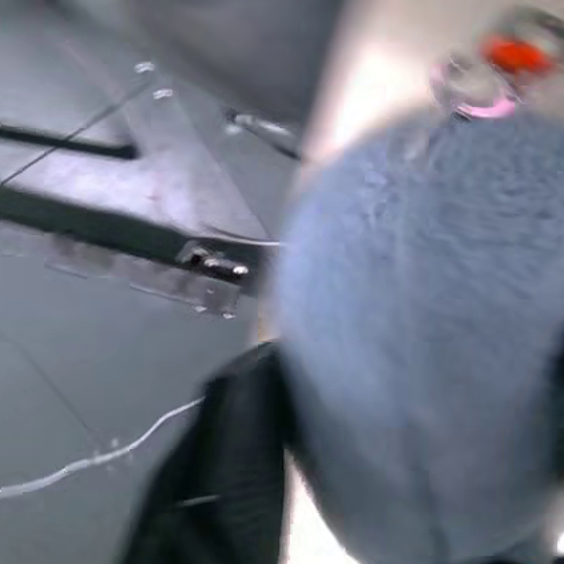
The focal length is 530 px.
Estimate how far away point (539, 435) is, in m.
0.08
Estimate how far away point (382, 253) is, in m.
0.08
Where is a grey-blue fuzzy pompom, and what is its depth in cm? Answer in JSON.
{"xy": [444, 322], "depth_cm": 7.8}
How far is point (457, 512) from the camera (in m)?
0.08
